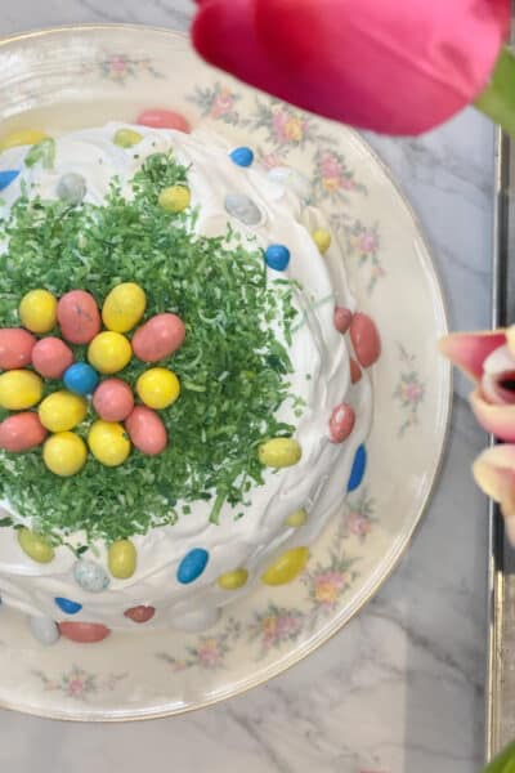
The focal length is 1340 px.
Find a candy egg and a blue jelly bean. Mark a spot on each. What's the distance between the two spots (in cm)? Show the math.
Candy egg: pixel (79, 317), depth ≈ 45.9 cm
Blue jelly bean: pixel (357, 469), depth ≈ 53.7 cm
Gap in the image plane ≈ 11.6 cm
Depth gap = 53.7 - 45.9 = 7.8 cm
Distance = sqrt(gap in the image plane^2 + depth gap^2) = sqrt(11.6^2 + 7.8^2) = 14.0 cm
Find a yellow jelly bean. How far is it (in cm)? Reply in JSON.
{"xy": [124, 307], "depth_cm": 46.0}
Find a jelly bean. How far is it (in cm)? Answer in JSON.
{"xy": [365, 339], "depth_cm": 53.1}
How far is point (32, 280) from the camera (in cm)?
47.5
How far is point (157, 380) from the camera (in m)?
0.463
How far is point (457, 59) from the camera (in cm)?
24.7
